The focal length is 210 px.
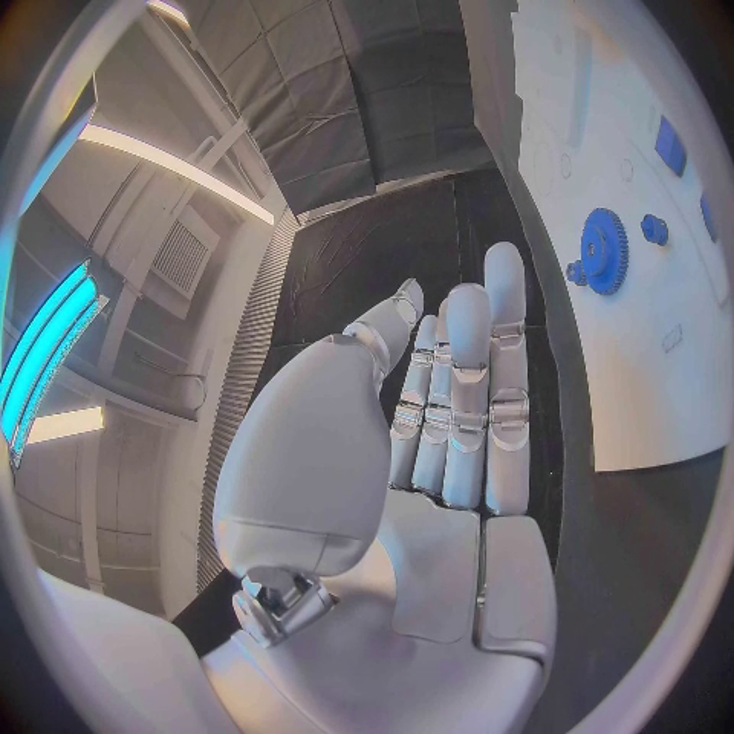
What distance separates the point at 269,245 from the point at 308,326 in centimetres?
94.4

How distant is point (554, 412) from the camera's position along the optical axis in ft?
1.73

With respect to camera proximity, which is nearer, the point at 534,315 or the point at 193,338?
the point at 534,315

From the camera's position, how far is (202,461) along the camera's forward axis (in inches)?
41.87

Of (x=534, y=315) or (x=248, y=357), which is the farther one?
(x=248, y=357)

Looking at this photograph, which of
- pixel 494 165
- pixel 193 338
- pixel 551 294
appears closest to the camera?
pixel 551 294

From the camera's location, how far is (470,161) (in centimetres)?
86.0

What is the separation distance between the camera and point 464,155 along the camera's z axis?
84.5 centimetres

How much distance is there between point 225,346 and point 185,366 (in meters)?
0.63

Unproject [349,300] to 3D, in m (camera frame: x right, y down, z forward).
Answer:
(-0.095, -0.252, 0.914)

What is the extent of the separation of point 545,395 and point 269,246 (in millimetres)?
1874

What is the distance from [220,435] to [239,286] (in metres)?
0.97

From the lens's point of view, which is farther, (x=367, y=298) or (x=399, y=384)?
(x=367, y=298)

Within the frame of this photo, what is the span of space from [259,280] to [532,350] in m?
1.65

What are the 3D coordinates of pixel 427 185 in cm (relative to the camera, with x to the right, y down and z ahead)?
(31.7, -82.0, 95.7)

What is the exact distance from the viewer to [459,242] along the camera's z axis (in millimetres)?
782

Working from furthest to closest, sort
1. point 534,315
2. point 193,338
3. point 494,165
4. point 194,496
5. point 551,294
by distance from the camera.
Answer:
point 193,338
point 194,496
point 494,165
point 534,315
point 551,294

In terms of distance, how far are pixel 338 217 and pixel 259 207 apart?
86.0cm

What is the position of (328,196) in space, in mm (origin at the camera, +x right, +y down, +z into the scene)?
(-267, -877, 1122)

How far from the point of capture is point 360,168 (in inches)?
38.20

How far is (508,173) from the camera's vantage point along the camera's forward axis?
0.970 feet

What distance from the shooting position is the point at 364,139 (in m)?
0.83

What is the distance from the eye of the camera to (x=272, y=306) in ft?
3.84
